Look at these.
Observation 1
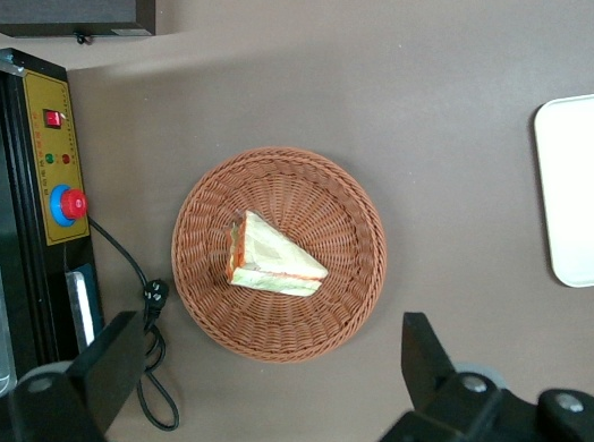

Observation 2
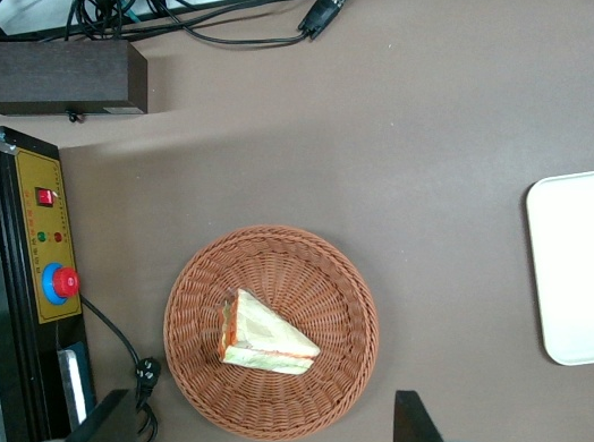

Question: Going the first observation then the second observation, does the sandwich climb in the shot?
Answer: No.

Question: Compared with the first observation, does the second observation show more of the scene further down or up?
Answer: Up.

